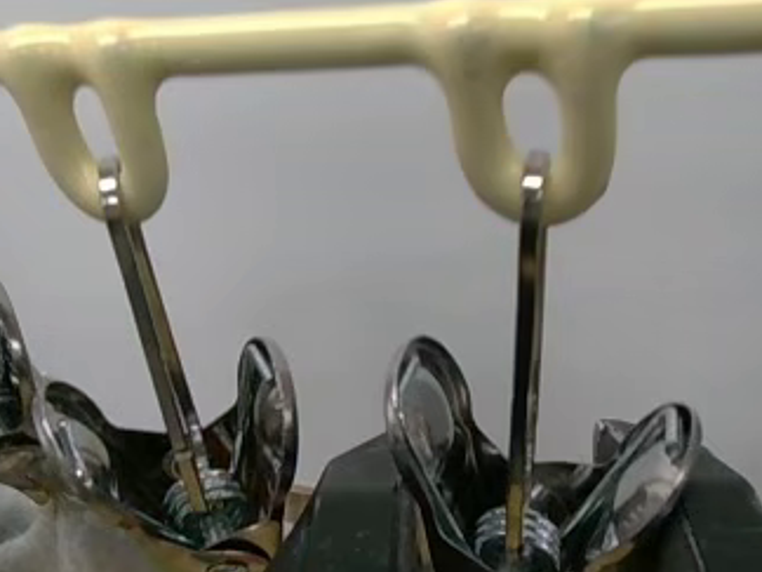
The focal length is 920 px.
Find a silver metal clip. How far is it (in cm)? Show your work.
Location: (523, 530)
Edge pixels: (386, 400), (625, 555)
Span in pixels = √((625 − 386)² + (555 − 400)²) = 285 px
Physical span ≈ 2.6 cm
Depth = focal length × physical span / span in pixels = 920 × 2.6 / 285 = 8.4 cm
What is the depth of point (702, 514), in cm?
7.6
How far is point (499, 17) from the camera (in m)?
0.08
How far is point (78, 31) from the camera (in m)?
0.09
